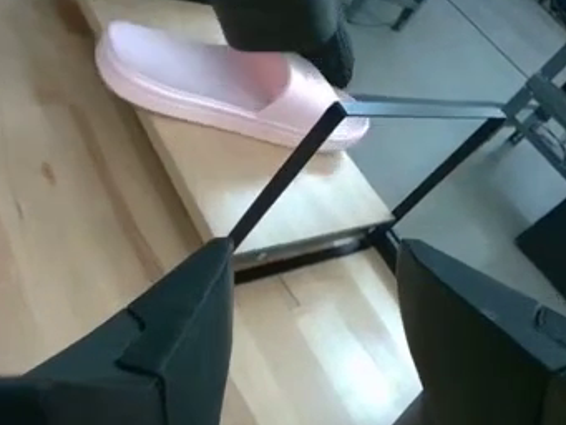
Prompt: Robot, is the pink slide at column 223, row 83 under 20 inches from your finger tips? (yes/no)
Response: Yes.

